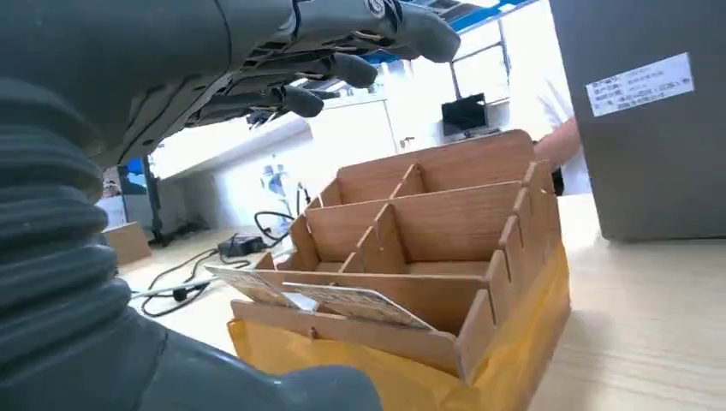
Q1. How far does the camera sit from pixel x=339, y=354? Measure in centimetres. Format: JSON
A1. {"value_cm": 20.7}

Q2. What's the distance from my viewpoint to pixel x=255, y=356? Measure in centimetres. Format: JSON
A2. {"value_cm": 28.0}

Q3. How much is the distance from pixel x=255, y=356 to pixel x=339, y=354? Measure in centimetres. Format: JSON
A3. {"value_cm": 10.6}

